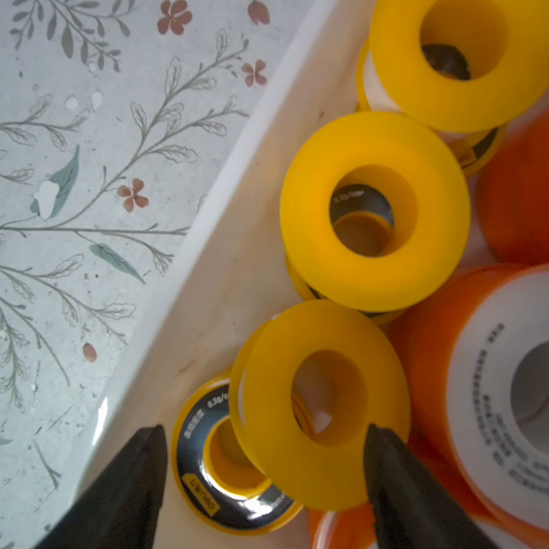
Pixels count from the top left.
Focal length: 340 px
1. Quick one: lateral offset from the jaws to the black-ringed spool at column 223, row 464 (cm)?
Probably 1.6 cm left.
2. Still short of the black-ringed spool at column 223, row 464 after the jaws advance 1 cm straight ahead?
yes
